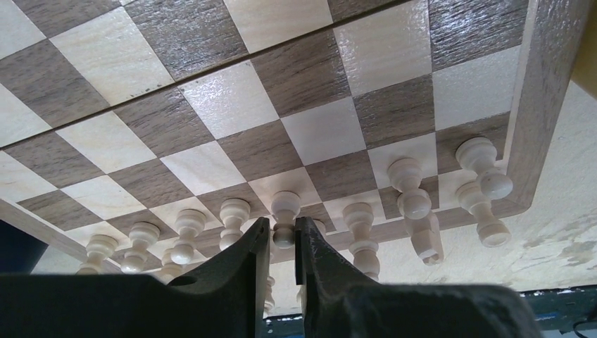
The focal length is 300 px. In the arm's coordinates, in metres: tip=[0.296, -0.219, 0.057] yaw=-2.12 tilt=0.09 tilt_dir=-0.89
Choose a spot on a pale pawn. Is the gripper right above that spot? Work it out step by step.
Pale pawn: at (285, 205)
Going straight down, the gripper lands at: (287, 223)
Gap right in the picture: about -0.001 m
Gap up in the picture: about -0.001 m
Picture right, in the arm's axes = (cos(yaw), sin(yaw)) = (cos(-2.12), sin(-2.12)) = (-0.522, -0.853)
Picture up, in the arm's axes = (-sin(yaw), cos(yaw)) = (0.853, -0.522)
Move = gap right * picture right + gap up * picture up = -0.001 * (-0.522, -0.853) + (-0.001) * (0.853, -0.522) = (0.000, 0.001) m
Goal = tip + move = (0.296, -0.219) + (0.000, 0.001) = (0.296, -0.218) m
Length of the move = sqrt(0.000^2 + 0.001^2) = 0.001 m
Lined up (within 0.02 m)? 0.001 < 0.02, so yes
